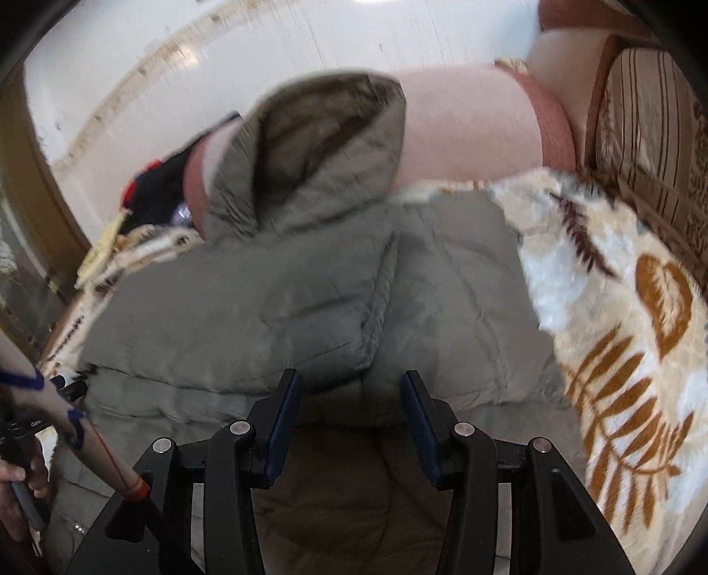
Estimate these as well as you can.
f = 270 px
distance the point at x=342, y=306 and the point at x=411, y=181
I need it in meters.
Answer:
0.346 meters
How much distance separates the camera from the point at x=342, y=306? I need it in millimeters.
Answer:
137 millimeters
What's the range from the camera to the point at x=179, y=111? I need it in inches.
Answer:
21.2 inches
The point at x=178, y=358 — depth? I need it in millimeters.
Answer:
161 millimeters
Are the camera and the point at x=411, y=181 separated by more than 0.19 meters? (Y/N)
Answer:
Y
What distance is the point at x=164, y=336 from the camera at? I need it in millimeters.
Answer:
174 millimeters
